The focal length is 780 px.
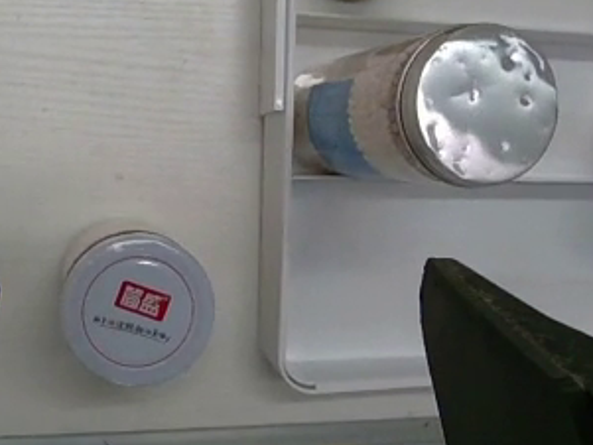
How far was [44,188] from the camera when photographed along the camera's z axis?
380mm

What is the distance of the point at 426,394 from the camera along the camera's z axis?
0.450m

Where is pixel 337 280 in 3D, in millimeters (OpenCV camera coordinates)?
(22, 31, 425)

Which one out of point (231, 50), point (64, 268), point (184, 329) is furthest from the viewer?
point (231, 50)

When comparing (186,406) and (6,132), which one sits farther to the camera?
(186,406)

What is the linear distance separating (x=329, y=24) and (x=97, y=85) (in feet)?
0.411

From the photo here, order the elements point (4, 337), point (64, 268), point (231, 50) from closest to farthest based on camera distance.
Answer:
point (64, 268) < point (4, 337) < point (231, 50)

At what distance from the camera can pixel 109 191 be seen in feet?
1.278

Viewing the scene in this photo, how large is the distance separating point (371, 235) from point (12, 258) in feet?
0.622

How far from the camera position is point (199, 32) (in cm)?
39.8

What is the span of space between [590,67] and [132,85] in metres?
0.266

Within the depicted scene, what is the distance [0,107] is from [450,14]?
0.246m

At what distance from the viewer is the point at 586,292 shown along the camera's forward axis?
474 mm

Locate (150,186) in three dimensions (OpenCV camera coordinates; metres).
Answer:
(-0.076, -0.019, 0.396)

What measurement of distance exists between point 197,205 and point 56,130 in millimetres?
82

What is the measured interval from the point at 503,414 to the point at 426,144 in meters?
0.170

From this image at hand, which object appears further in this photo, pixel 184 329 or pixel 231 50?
pixel 231 50

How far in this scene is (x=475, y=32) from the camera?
271 millimetres

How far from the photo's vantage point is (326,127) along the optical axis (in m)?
0.346

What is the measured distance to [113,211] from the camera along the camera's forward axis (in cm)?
39.1

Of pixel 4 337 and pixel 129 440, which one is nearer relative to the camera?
pixel 4 337

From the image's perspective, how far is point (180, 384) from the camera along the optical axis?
0.408 meters

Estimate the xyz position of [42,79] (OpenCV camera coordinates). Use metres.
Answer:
(-0.127, -0.071, 0.375)
